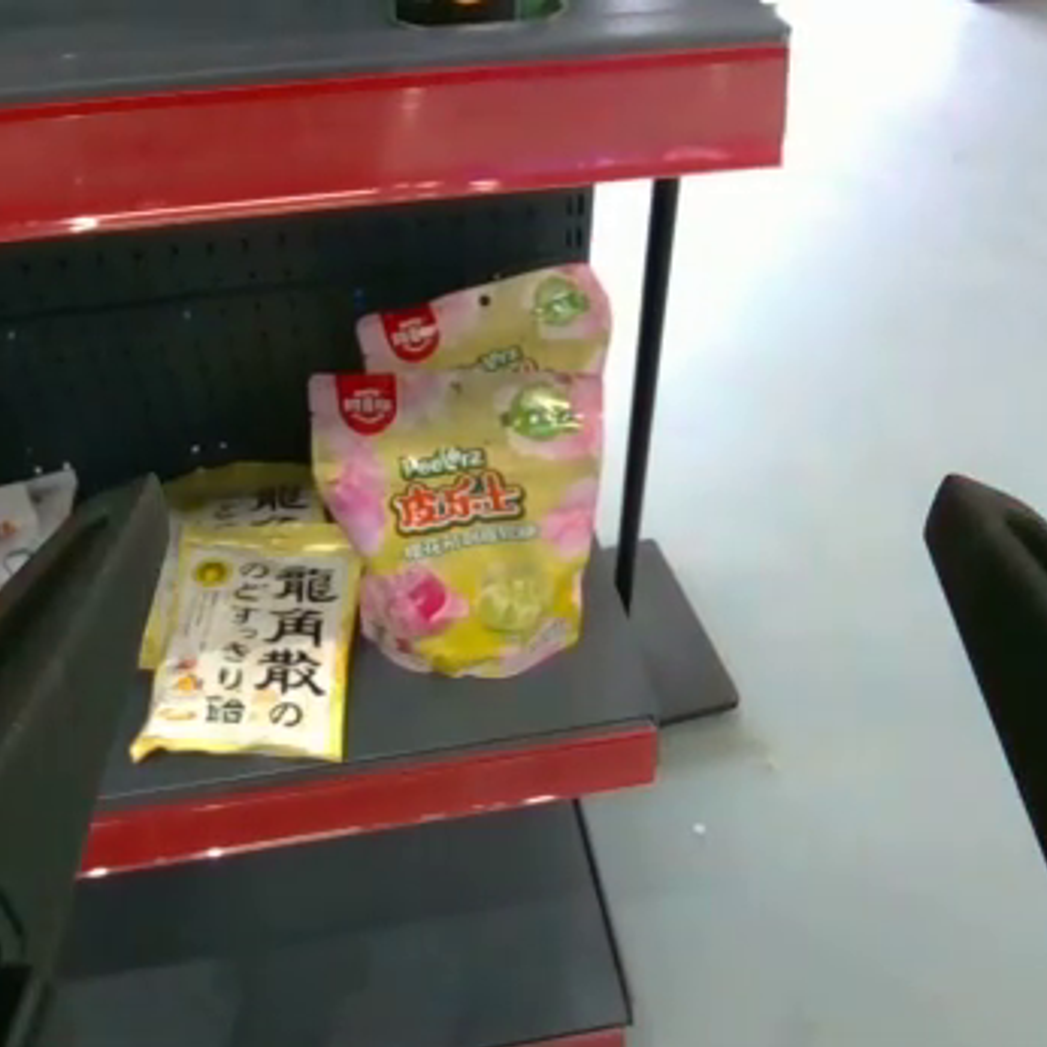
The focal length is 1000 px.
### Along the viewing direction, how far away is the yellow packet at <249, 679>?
around 64.1 centimeters

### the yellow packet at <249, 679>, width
around 12.0 centimeters

